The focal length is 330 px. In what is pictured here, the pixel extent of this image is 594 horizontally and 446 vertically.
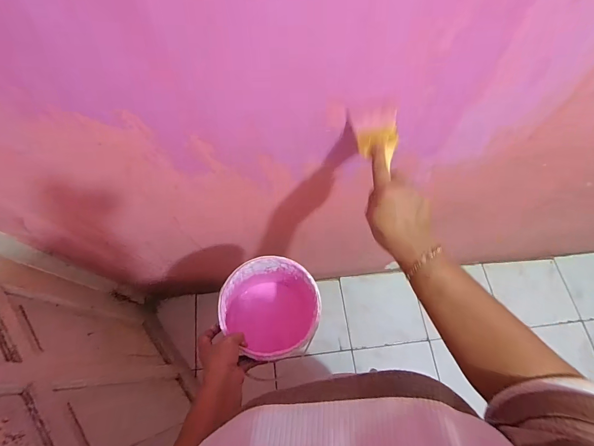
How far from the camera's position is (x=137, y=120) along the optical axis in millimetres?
457

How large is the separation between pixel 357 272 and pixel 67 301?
0.85 m

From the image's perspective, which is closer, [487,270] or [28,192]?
[28,192]

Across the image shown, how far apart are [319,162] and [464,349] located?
35.0cm

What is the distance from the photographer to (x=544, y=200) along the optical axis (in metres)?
0.82

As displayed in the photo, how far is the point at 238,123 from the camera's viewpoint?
503 millimetres

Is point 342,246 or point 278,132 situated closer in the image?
point 278,132

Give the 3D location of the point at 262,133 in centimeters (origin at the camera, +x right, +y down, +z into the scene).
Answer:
(-5.5, -14.1, 51.6)

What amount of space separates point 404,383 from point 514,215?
701 millimetres

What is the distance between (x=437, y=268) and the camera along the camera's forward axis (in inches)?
15.45

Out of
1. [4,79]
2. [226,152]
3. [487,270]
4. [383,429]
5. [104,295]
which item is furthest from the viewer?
[487,270]

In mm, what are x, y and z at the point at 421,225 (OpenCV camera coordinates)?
(161, 3, 424)

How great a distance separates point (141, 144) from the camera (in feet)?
1.61

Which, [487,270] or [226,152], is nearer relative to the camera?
[226,152]

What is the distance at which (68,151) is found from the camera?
49.8cm

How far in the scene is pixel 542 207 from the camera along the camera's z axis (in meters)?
0.85

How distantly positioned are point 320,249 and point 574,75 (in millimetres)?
784

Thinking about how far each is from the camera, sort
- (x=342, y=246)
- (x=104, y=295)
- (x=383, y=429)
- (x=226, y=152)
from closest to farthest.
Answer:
(x=383, y=429)
(x=226, y=152)
(x=104, y=295)
(x=342, y=246)

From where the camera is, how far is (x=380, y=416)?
0.30 meters

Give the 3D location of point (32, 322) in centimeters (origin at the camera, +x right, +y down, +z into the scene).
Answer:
(-49.1, 18.5, 60.7)

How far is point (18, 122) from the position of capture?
1.456 feet

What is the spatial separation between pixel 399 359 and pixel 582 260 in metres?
0.84

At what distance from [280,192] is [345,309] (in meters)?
0.76
